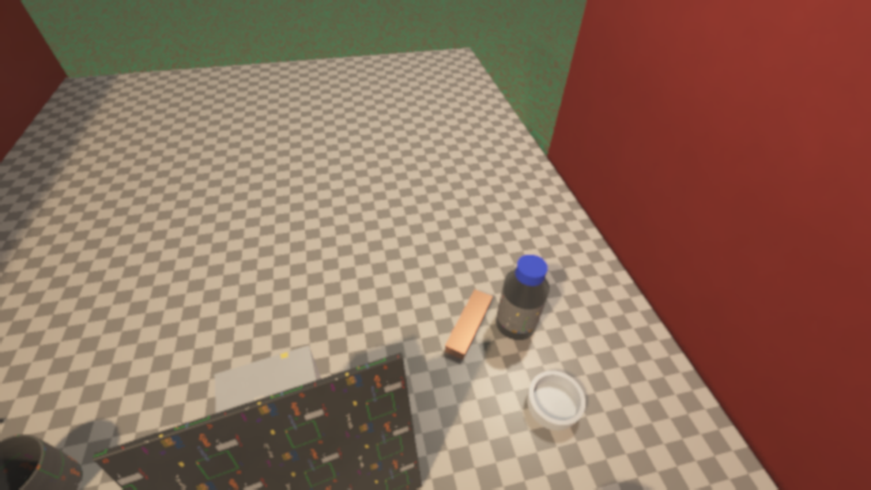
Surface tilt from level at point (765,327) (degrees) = 90
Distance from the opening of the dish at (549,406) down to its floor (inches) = 0.6
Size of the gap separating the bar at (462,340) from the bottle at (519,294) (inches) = 0.5
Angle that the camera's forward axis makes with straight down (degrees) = 43
